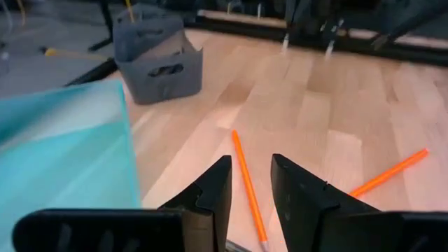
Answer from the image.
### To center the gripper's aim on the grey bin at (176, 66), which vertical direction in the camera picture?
up

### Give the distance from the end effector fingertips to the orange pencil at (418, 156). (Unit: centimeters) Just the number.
32.2

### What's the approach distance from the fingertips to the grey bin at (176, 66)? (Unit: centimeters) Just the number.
28.4

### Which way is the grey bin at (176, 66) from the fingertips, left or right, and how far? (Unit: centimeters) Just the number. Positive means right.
-9.1

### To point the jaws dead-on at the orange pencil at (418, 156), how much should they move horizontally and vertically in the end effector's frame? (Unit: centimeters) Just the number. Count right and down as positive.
25.3, 8.5

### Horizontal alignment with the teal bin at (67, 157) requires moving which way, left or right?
left

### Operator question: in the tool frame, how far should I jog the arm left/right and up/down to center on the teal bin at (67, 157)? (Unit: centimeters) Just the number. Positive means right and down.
-22.5, 8.5

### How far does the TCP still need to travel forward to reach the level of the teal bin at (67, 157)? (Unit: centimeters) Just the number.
17.5

